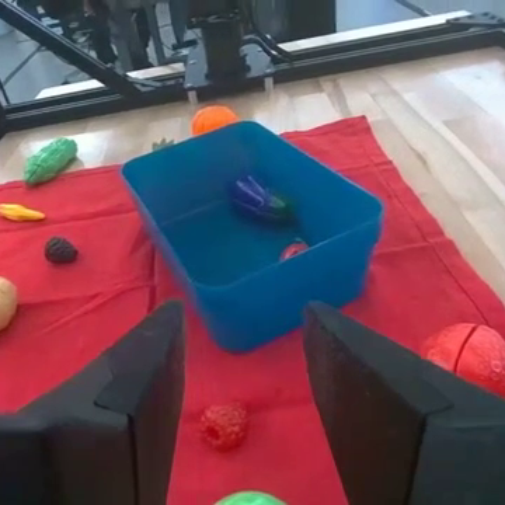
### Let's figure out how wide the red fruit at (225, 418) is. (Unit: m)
0.025 m wide.

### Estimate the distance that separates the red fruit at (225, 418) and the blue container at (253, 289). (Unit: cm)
Looks like 7.0 cm.

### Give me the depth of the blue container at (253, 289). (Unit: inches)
I'd say 9.9 in.

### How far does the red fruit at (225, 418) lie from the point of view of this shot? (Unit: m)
Maybe 0.241 m.

